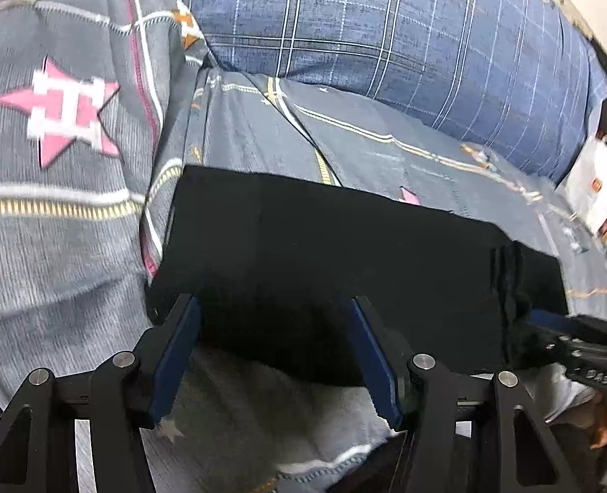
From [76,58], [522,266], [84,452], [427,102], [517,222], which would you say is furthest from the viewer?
[427,102]

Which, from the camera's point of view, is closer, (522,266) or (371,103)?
(522,266)

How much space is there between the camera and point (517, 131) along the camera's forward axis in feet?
1.728

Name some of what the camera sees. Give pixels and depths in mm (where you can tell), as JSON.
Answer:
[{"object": "white bag", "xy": [598, 183]}, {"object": "blue plaid pillow", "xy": [375, 5], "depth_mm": 351}, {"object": "grey patterned bedspread", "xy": [28, 222], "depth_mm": 100}]

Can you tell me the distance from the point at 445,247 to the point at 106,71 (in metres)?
0.304

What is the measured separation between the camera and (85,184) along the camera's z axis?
140mm

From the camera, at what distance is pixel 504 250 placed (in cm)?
24.0

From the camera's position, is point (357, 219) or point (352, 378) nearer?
point (352, 378)

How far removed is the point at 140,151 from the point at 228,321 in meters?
0.136

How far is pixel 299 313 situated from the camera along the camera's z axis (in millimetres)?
164

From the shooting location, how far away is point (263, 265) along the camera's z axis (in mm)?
168

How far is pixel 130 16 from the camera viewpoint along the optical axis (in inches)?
8.09

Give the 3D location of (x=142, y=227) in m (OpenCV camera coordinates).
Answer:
(-0.098, -0.011, 0.167)

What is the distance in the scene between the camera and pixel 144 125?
19.1 centimetres

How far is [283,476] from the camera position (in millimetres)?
140

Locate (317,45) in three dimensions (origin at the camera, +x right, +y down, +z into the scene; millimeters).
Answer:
(28, -297, 382)

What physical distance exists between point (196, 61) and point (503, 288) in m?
0.454

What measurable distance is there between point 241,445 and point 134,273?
11.1 centimetres
